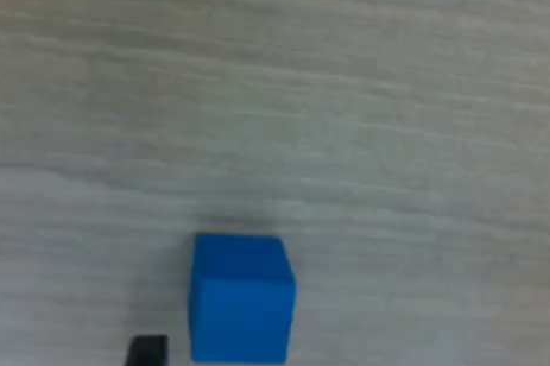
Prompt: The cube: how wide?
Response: The width across the cube works out to 3.0 cm.

